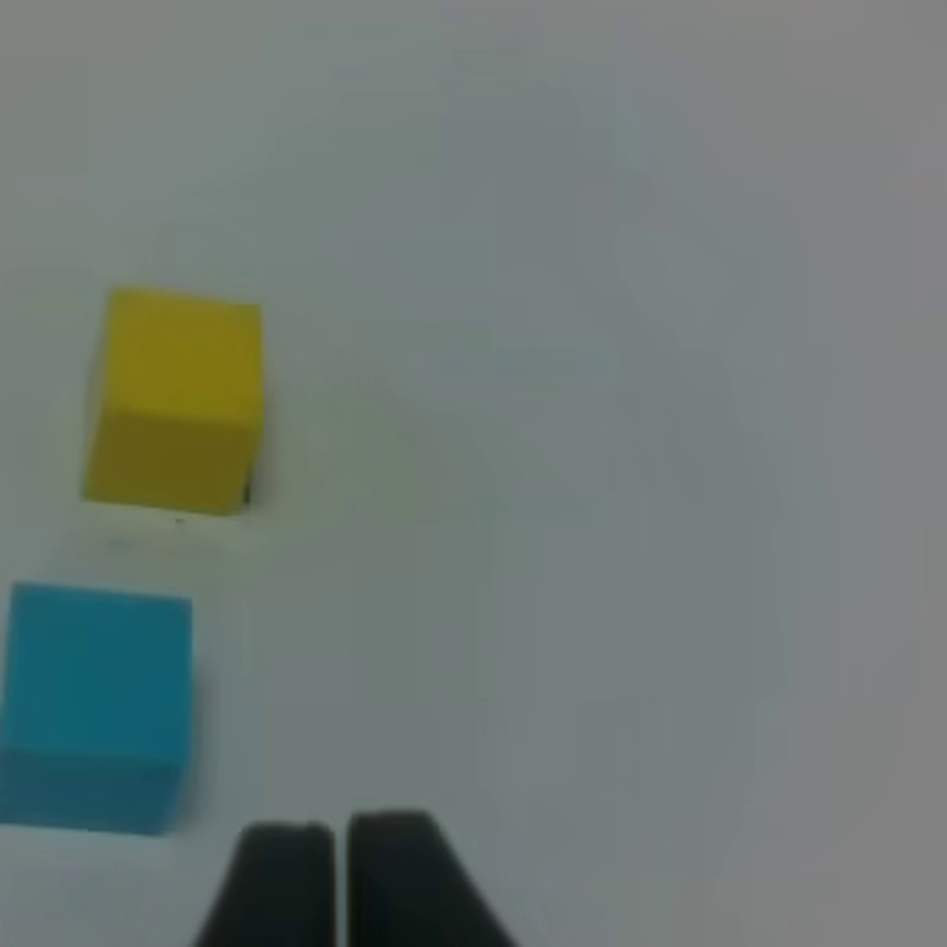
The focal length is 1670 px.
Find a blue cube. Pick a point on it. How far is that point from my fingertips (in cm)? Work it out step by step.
Where the fingertips would meet: pixel (304, 898), depth ~ 12.0 cm
Blue cube: pixel (94, 687), depth ~ 35.7 cm
Ahead = object depth - fingertip depth = 35.7 - 12.0 = 23.7 cm
Right of the fingertips ~ -4.0 cm
Down from the fingertips ~ 1.4 cm
Total distance = sqrt(ahead**2 + right**2 + down**2) = sqrt(23.7**2 + (-4.0)**2 + 1.4**2) = 24.1 cm
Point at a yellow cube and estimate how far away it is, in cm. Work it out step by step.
Position in the image: (182, 358)
Edges: (166, 505), (189, 298)
Span in the image = sqrt((189 - 166)**2 + (505 - 298)**2) = 208 px
Physical span ~ 5.4 cm
Depth = focal length * physical span / span in the image = 1670 * 5.4 / 208 = 43.4 cm
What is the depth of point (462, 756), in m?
0.41
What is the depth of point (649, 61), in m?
0.60
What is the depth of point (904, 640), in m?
0.47
